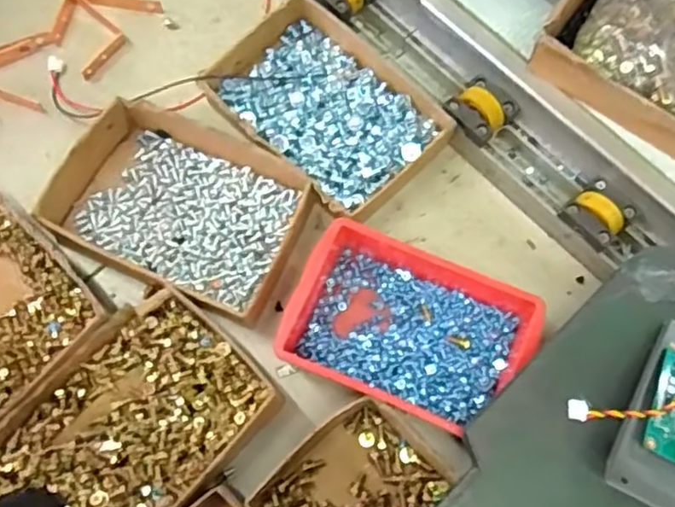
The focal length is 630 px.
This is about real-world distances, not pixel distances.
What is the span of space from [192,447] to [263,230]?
0.204 meters

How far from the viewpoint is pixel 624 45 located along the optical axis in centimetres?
50.5

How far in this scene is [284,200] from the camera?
1.993 ft

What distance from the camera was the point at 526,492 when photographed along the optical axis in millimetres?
448

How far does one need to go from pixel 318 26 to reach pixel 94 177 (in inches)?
10.65

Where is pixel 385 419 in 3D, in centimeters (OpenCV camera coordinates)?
(4.1, 14.4, 54.1)

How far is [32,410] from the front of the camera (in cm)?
52.3

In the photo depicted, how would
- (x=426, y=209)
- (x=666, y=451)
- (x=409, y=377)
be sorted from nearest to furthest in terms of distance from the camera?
(x=666, y=451) → (x=409, y=377) → (x=426, y=209)

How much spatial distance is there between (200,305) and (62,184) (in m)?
0.179

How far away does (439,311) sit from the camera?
1.862 ft

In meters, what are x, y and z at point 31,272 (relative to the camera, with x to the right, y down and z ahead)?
(-0.276, 0.018, 0.582)

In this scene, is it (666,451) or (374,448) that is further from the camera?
(374,448)

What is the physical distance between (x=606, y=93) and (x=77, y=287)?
19.20 inches

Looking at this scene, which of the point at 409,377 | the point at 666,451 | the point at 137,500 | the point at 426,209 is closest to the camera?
the point at 666,451

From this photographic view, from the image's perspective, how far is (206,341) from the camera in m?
0.547

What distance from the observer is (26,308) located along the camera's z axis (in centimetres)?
57.1

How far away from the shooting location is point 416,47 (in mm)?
644

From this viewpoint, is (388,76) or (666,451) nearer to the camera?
(666,451)

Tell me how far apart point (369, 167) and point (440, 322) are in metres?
0.159

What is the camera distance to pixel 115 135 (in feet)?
2.048

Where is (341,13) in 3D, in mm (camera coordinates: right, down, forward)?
(5, -244, 650)

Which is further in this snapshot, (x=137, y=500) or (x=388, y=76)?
(x=388, y=76)

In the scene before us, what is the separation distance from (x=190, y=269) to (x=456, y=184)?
0.270 m
